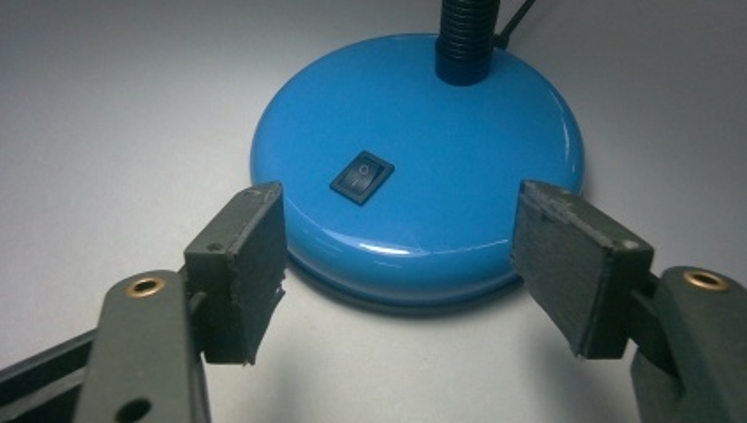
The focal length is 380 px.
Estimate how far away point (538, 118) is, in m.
0.15
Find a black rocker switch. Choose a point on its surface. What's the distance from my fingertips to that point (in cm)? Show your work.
Where the fingertips would meet: at (403, 233), depth ≈ 11.2 cm
Black rocker switch: at (362, 177), depth ≈ 14.2 cm
Forward = object depth − fingertip depth = 14.2 − 11.2 = 3.0 cm
Right of the fingertips ≈ -1.3 cm
Down from the fingertips ≈ -1.9 cm
Total distance = √(forward² + right² + down²) = √(3.0² + (-1.3)² + (-1.9)²) = 3.8 cm
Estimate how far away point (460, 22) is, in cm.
14.7
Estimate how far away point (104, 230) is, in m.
0.17
